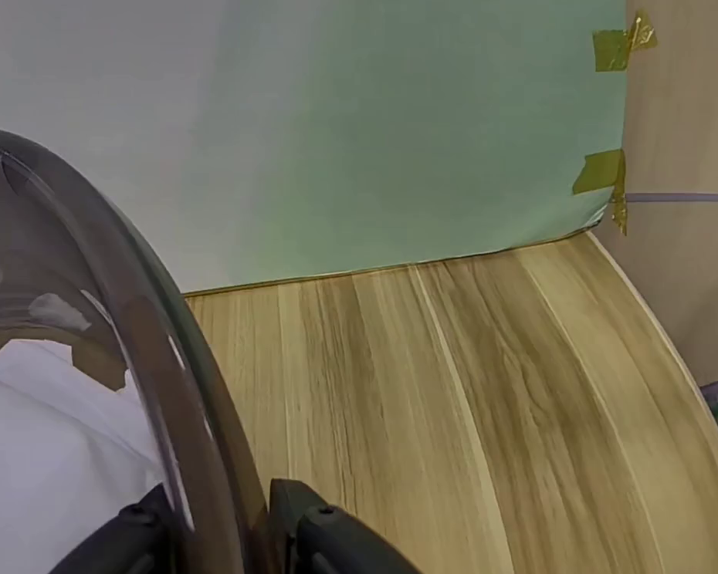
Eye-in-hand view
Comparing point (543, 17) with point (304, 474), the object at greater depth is point (543, 17).
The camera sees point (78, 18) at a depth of 31cm.
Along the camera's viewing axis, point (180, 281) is 50cm out.
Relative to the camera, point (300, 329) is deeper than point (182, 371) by 39cm.
